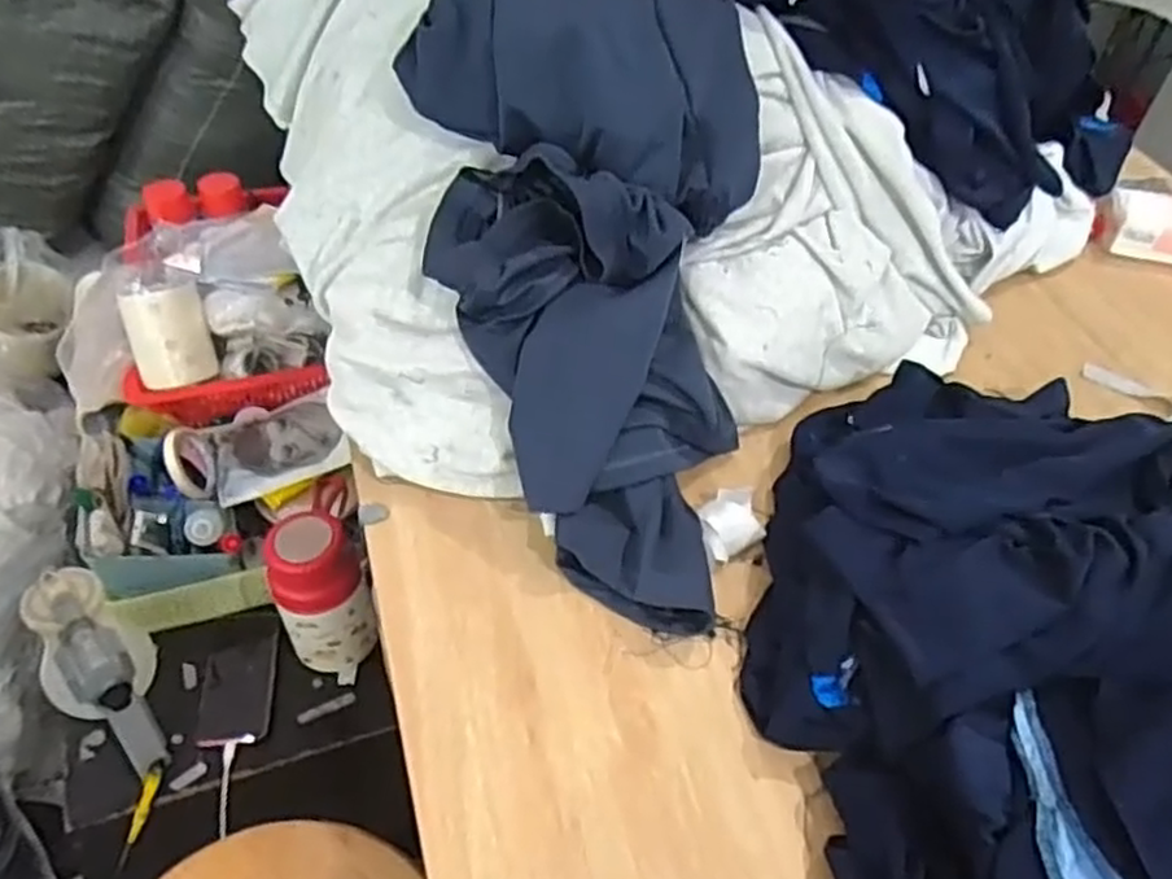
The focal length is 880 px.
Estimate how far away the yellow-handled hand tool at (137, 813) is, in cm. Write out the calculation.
Edge pixels: (157, 765), (118, 873)
True span across the line of sight ≈ 11.8 cm
Span in pixels = √((157 - 118)² + (873 - 765)²) = 115 px
Distance = focal length × true span / span in pixels = 880 × 11.8 / 115 = 90.3 cm
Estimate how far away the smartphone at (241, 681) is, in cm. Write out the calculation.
Edge pixels: (257, 615), (241, 744)
True span across the line of sight ≈ 14.8 cm
Span in pixels = √((257 - 241)² + (744 - 615)²) = 130 px
Distance = focal length × true span / span in pixels = 880 × 14.8 / 130 = 100.2 cm
